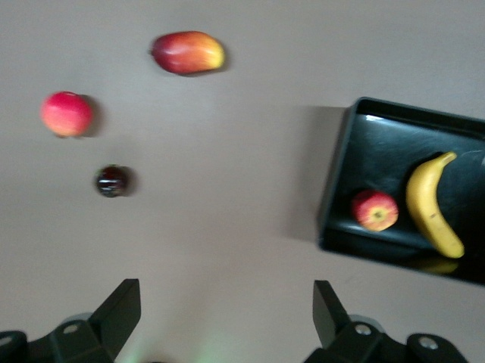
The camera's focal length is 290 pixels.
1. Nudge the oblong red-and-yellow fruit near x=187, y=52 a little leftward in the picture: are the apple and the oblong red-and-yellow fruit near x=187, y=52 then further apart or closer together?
Further apart.
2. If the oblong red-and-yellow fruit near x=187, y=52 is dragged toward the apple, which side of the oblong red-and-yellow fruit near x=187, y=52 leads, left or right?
Right.
